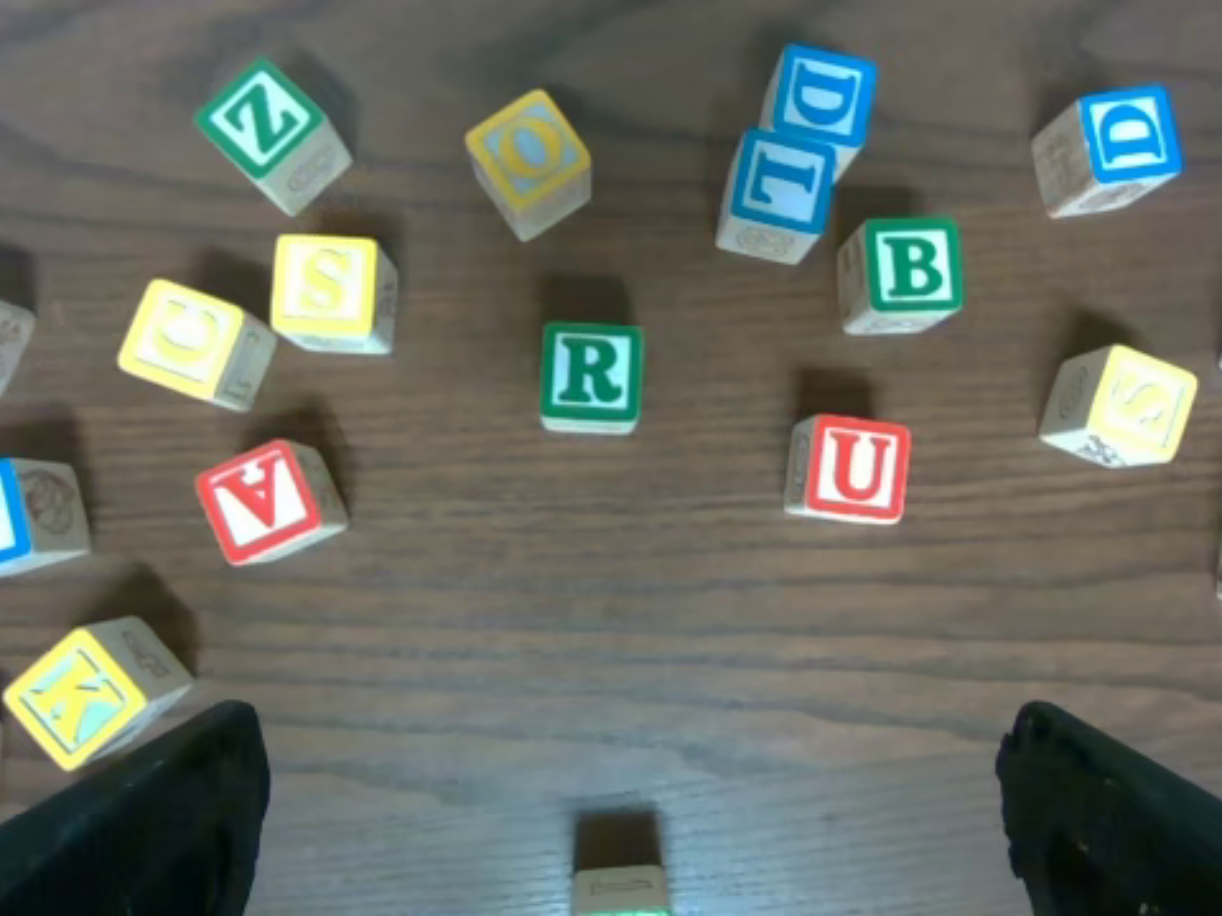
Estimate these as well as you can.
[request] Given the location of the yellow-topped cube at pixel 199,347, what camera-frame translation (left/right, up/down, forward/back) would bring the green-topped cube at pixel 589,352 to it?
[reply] Left 0.115 metres, up 0.001 metres and back 0.006 metres.
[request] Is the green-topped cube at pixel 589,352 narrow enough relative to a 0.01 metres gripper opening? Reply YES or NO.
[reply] NO.
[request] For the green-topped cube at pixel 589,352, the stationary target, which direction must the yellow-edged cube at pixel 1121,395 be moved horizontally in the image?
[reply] Left.
